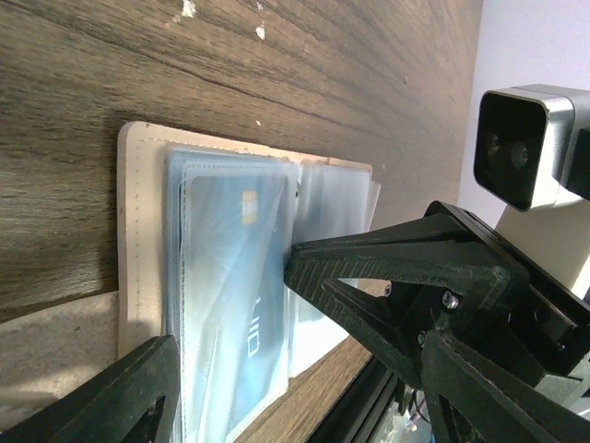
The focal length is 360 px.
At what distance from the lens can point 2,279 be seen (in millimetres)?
68

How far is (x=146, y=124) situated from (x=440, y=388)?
93 mm

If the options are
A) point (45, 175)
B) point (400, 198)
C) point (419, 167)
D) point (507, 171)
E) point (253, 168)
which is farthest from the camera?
point (419, 167)

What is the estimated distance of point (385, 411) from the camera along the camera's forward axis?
0.369 meters

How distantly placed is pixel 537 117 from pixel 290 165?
89 mm

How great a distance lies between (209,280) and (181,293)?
0.010m

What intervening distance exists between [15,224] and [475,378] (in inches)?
3.62

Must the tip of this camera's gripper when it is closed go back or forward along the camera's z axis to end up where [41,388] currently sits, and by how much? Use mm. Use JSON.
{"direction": "back", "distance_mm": 18}

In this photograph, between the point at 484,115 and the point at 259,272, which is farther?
the point at 484,115

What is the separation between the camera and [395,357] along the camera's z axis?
145mm

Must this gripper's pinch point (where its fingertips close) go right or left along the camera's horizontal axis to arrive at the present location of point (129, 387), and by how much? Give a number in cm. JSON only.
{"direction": "left", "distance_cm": 3.3}

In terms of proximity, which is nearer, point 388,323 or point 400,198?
point 388,323

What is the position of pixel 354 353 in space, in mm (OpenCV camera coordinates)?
(40, 93, 261)

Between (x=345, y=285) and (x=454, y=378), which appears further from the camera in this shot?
(x=345, y=285)

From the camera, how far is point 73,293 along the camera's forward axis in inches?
3.14

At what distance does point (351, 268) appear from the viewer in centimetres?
13.8

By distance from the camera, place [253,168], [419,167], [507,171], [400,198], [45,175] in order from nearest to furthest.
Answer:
[45,175]
[253,168]
[507,171]
[400,198]
[419,167]

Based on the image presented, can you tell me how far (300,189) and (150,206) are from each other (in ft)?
0.239

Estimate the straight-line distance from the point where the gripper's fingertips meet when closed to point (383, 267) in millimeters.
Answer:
55

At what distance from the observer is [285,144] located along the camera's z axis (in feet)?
0.480

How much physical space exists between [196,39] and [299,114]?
60 mm

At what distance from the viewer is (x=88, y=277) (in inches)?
3.24

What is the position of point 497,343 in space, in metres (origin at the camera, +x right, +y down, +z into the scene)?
(0.076, 0.045, 0.136)

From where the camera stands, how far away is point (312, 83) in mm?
159

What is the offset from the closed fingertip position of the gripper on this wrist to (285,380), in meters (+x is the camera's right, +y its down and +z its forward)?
(-0.007, 0.034, 0.065)

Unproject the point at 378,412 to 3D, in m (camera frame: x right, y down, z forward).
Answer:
(0.076, 0.179, 0.343)

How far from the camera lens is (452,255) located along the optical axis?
5.38 inches
